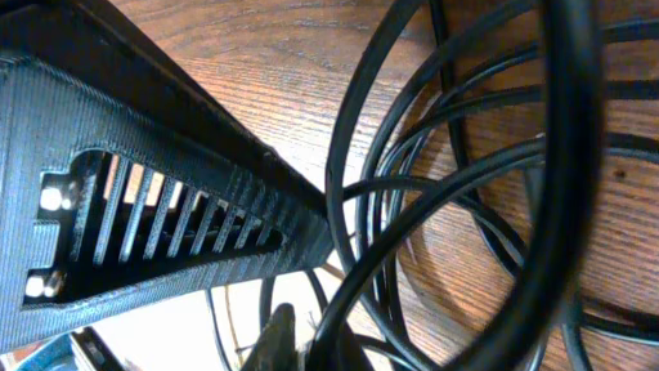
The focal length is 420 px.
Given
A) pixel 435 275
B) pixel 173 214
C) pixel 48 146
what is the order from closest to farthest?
pixel 48 146 → pixel 173 214 → pixel 435 275

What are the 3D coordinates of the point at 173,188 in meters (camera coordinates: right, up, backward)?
(-0.032, -0.001, -0.084)

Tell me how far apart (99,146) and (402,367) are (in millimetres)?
115

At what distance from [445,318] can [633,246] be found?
0.180 feet

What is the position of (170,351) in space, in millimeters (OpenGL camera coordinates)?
(-116, -120, -302)

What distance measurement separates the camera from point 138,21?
0.695 feet

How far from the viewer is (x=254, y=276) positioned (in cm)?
10.5

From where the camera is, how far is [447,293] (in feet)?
0.407

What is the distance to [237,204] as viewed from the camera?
9.0 cm

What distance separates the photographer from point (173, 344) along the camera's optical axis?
0.295m

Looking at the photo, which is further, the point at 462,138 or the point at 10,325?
the point at 462,138

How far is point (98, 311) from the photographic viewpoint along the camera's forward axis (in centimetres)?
8.7

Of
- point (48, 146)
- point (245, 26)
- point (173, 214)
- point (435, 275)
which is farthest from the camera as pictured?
point (245, 26)

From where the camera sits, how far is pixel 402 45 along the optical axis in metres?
0.113

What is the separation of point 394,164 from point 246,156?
0.157ft

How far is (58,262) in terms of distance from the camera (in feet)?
0.260

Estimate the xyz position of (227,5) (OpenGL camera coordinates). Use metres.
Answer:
(-0.040, 0.070, -0.159)

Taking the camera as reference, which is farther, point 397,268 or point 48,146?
point 397,268

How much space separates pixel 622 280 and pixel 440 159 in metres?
0.048

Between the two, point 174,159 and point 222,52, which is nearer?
point 174,159

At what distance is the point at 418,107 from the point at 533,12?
0.117ft

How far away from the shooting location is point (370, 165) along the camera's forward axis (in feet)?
0.406
